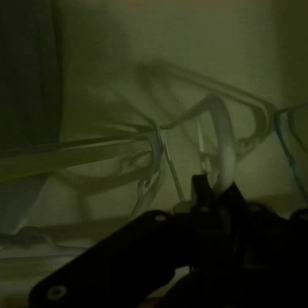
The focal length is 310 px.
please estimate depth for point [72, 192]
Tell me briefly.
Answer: Point [72, 192] has a depth from the camera of 62.0 cm.
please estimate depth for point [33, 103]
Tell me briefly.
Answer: Point [33, 103] has a depth from the camera of 50.5 cm.
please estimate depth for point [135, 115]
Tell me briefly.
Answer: Point [135, 115] has a depth from the camera of 57.6 cm.
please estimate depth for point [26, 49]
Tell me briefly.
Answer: Point [26, 49] has a depth from the camera of 48.4 cm.
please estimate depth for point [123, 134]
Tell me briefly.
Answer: Point [123, 134] has a depth from the camera of 58.6 cm.
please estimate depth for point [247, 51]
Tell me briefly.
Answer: Point [247, 51] has a depth from the camera of 53.3 cm.
